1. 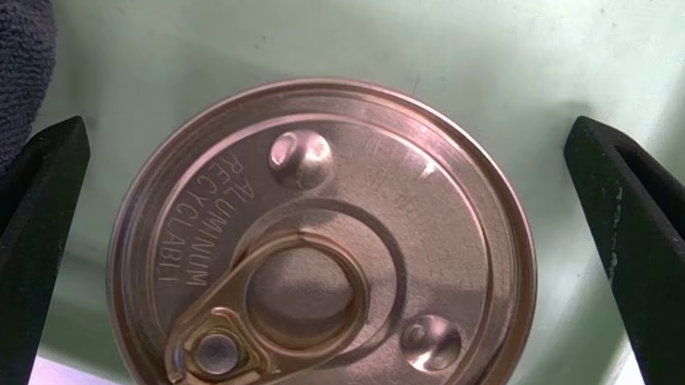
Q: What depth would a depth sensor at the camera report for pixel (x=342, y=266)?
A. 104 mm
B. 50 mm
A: A
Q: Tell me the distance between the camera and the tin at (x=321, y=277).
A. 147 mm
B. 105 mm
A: B
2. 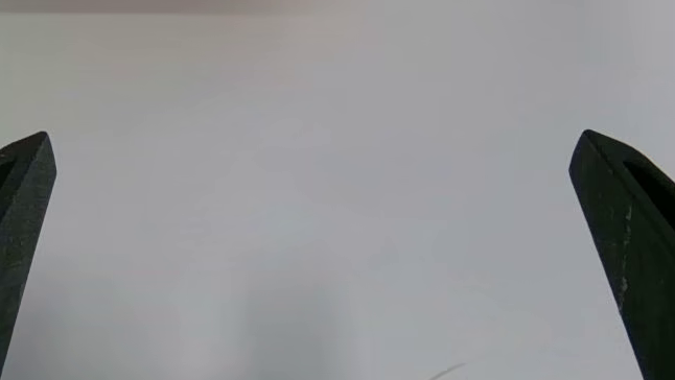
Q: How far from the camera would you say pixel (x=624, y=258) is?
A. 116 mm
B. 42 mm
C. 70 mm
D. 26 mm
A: A
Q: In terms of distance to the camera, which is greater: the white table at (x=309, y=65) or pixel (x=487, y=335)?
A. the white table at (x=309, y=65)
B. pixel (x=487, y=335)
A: A
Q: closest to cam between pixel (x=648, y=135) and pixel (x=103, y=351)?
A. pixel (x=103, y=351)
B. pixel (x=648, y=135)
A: A
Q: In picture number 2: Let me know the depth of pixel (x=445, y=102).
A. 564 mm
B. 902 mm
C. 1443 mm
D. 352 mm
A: D
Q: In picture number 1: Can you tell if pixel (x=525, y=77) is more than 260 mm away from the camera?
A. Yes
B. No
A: B
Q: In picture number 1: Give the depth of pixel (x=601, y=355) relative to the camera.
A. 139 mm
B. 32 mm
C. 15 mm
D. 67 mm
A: A
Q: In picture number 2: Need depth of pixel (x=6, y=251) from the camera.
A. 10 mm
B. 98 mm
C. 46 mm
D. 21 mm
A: B
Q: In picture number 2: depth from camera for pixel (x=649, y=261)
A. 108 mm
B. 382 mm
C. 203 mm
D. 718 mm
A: A
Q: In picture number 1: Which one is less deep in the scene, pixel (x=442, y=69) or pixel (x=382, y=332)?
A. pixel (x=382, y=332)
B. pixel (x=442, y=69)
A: A
